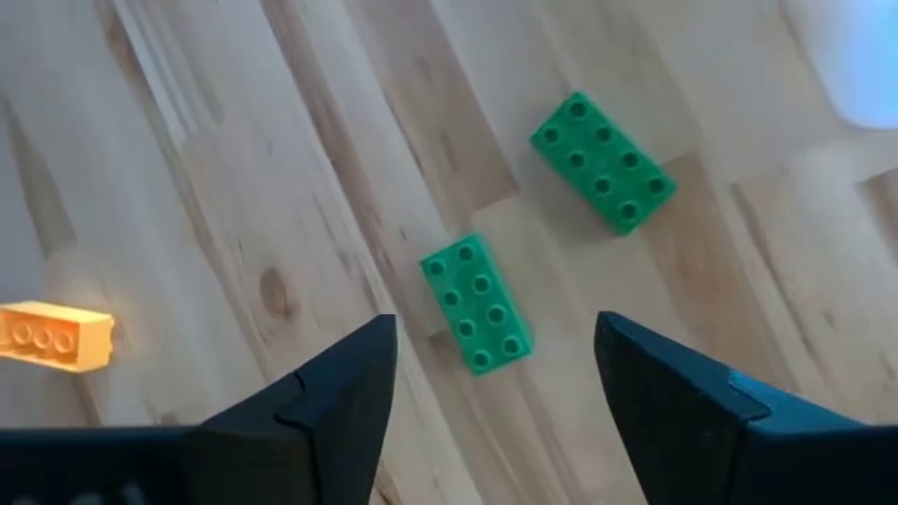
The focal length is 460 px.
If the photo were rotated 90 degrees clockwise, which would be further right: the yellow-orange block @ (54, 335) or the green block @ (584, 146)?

the green block

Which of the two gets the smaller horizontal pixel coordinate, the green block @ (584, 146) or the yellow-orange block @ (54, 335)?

the yellow-orange block

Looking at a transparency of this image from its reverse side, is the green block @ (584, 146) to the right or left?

left

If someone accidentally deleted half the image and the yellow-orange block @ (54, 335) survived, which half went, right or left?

right

